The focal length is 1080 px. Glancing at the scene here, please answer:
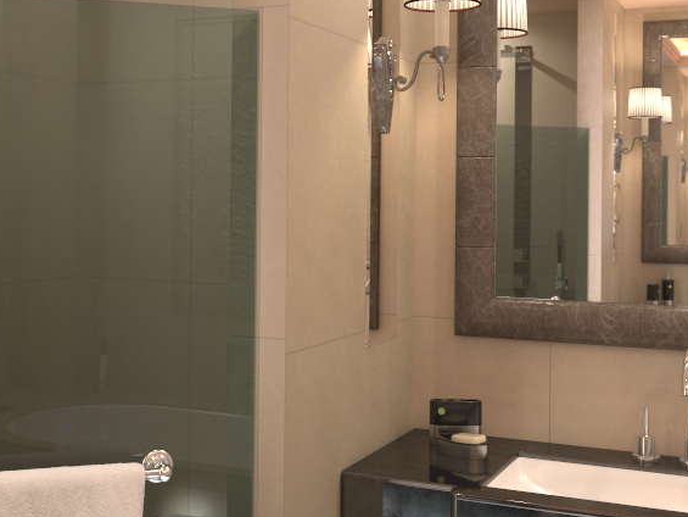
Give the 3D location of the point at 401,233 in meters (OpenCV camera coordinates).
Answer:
(0.14, -0.06, 2.66)

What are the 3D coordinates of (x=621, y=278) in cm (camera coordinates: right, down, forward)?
(64, 4, 256)

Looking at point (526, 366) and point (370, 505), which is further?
point (526, 366)

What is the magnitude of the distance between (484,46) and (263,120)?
2.63 feet

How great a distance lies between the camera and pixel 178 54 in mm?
5168

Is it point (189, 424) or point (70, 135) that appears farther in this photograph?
point (70, 135)

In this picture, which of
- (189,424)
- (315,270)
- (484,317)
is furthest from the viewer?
(189,424)

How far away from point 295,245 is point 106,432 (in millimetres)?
3067

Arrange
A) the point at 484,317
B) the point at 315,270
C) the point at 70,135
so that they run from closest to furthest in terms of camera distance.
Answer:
the point at 315,270, the point at 484,317, the point at 70,135

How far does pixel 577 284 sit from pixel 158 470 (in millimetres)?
1141

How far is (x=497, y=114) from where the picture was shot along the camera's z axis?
2.65 meters

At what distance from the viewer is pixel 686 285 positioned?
2.51 meters

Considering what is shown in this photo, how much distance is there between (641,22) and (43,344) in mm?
3350

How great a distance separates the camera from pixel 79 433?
16.1ft

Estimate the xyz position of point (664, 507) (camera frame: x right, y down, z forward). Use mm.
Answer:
(687, 534, 2425)

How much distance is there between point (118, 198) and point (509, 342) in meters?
2.88

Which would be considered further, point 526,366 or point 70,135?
point 70,135

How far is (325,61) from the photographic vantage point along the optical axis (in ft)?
7.20

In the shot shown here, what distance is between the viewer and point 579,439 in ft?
8.65

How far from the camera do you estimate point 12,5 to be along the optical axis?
519cm

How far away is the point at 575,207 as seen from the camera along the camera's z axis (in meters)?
2.59

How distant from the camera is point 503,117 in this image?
8.68 feet

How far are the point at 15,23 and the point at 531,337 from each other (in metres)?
3.55
